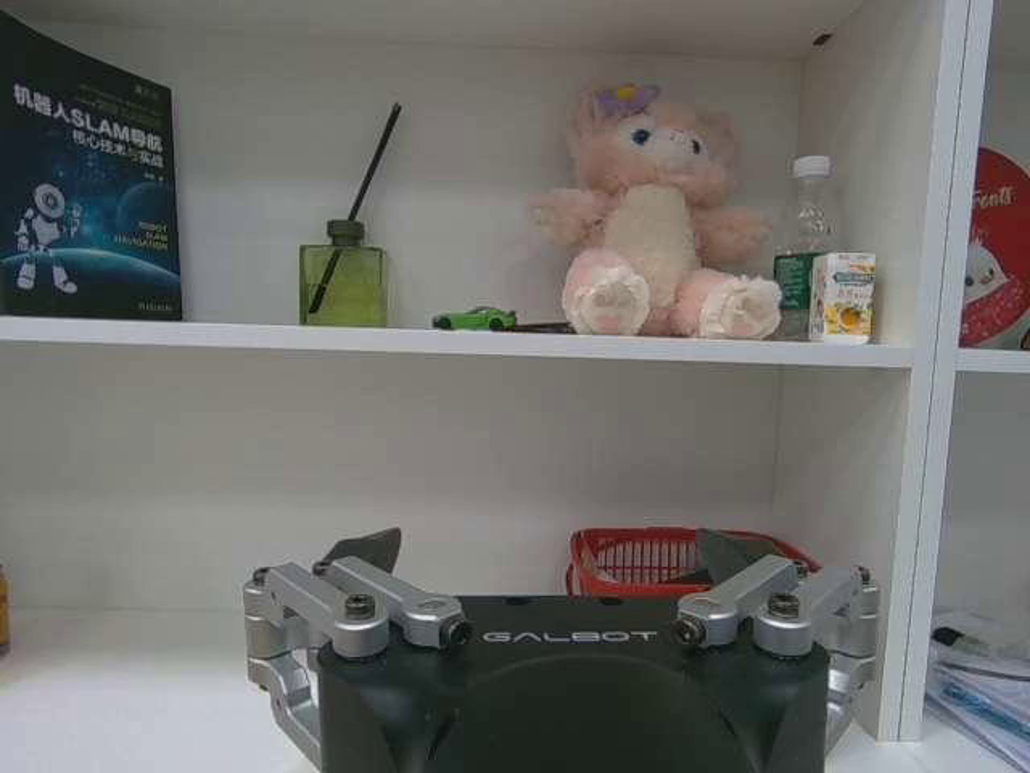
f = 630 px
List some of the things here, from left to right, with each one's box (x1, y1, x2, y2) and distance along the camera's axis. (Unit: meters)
- black book: [0, 11, 182, 320]; 0.609 m
- green glass bottle: [299, 219, 388, 327]; 0.693 m
- green toy car: [433, 306, 517, 332]; 0.549 m
- pink plush toy: [534, 85, 781, 340]; 0.621 m
- red plastic basket: [566, 528, 821, 597]; 0.759 m
- clear plastic bottle: [774, 156, 840, 341]; 0.601 m
- small juice carton: [810, 253, 876, 345]; 0.551 m
- clear plastic bag: [927, 612, 1030, 773]; 0.579 m
- red round package: [959, 148, 1030, 348]; 0.680 m

